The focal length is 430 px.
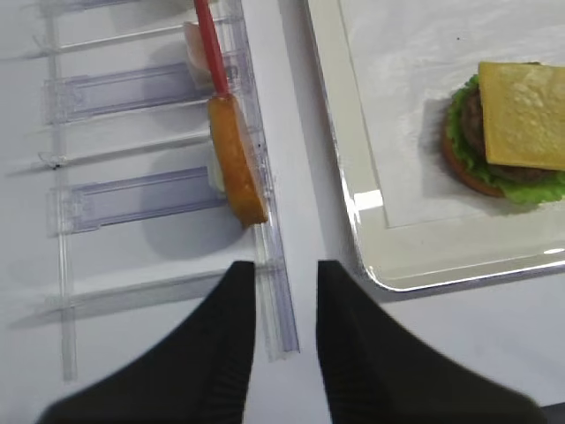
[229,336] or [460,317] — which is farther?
[460,317]

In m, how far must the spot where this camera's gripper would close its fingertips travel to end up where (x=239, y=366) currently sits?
0.03

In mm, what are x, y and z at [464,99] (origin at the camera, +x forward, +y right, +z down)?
(339, 141, -72)

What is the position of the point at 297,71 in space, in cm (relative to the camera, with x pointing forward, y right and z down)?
(38.3, 1.2, -10.7)

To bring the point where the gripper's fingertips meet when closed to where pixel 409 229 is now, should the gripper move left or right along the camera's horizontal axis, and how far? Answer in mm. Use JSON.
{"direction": "right", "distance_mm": 99}

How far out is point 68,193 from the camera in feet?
1.20

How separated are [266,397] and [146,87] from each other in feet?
0.90

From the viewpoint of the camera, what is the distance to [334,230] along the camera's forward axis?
0.35 m

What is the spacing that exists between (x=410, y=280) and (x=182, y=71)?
10.32 inches

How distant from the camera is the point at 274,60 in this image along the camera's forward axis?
38.6cm

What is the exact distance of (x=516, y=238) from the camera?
13.46 inches

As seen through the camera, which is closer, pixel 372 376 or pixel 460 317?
pixel 372 376

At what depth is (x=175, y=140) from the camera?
1.221 feet

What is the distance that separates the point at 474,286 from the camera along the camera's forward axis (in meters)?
0.34

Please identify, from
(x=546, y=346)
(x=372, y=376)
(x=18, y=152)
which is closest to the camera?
(x=372, y=376)

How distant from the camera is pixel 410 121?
1.202 ft

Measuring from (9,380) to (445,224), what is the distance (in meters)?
0.36

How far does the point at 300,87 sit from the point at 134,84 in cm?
14.7

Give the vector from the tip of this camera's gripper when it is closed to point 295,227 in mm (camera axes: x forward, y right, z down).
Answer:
(230, 9, 1)

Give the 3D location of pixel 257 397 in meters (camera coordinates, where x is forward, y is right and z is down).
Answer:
(0.322, -0.019, 0.152)

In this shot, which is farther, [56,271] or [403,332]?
[56,271]

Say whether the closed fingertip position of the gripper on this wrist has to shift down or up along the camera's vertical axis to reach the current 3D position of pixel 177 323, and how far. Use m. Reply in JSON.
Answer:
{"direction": "down", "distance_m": 0.074}

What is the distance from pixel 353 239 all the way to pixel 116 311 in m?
0.20

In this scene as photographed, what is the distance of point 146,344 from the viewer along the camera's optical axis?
1.096 feet

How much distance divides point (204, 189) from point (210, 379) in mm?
304

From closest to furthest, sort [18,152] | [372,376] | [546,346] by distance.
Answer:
[372,376], [546,346], [18,152]

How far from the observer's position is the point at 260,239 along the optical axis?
35.0 cm
